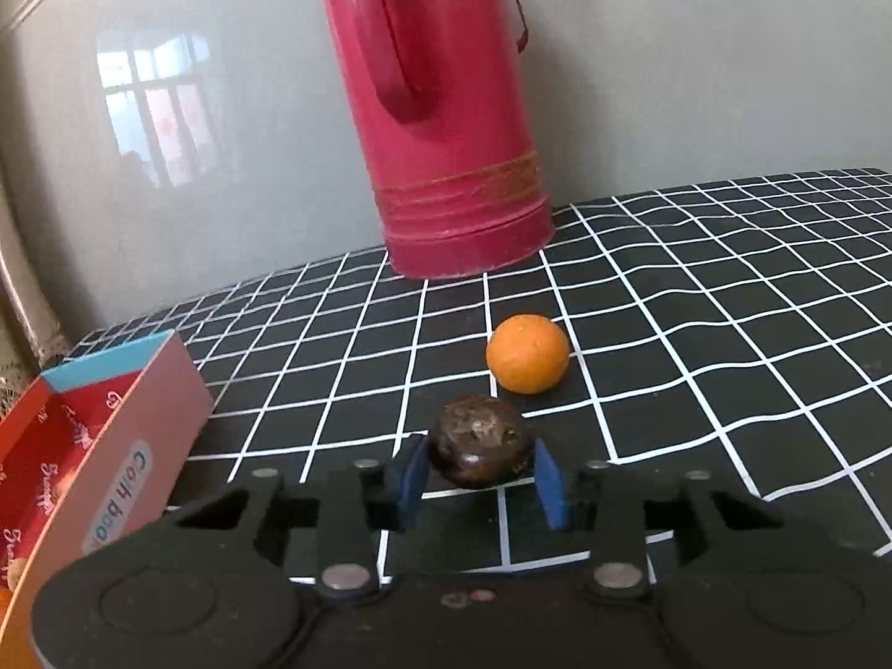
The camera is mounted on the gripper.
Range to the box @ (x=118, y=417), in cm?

16.1 centimetres

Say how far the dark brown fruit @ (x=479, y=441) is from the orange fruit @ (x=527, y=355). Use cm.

6.6 centimetres

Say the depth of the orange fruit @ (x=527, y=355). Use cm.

19.7 centimetres

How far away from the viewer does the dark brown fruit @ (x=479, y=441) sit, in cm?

13.9 centimetres

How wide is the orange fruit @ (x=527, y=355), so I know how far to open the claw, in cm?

3.7 centimetres

